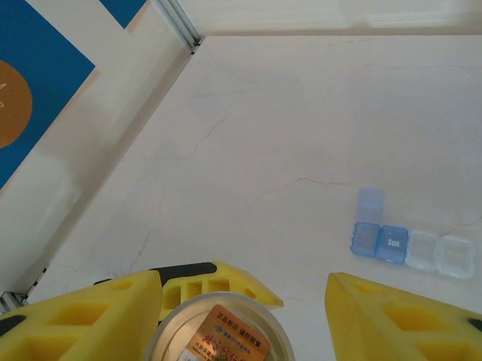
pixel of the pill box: [410, 247]
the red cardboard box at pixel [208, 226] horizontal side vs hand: no red cardboard box in view
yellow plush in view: N
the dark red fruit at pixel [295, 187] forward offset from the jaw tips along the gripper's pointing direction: not visible
